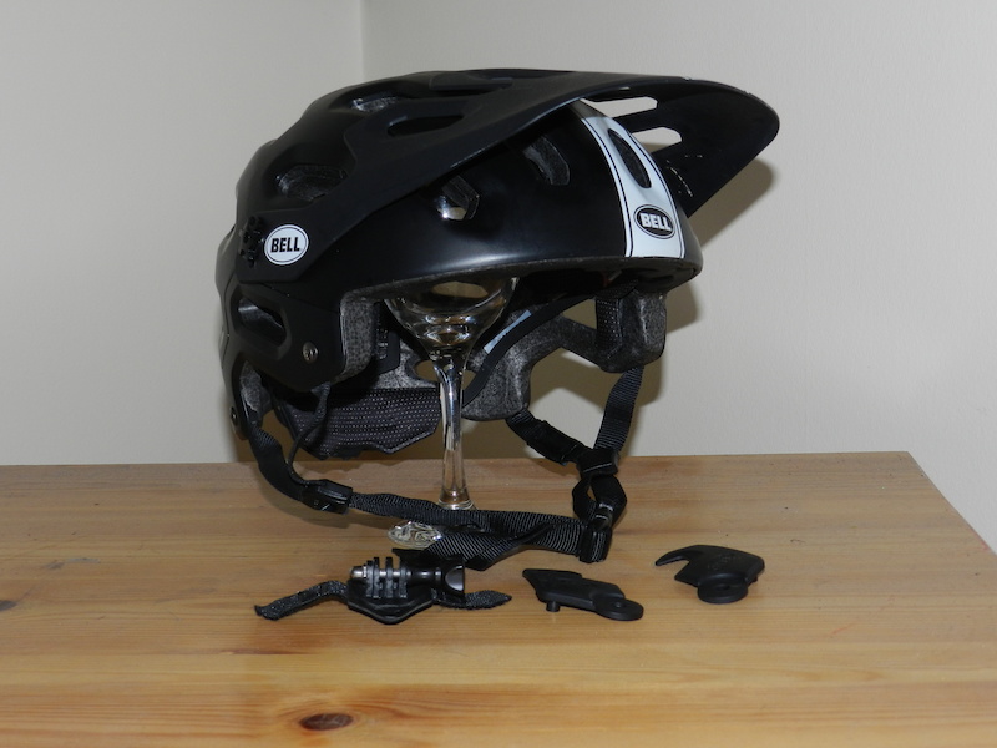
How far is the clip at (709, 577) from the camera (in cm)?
70.4
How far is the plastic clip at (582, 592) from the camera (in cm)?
67.8
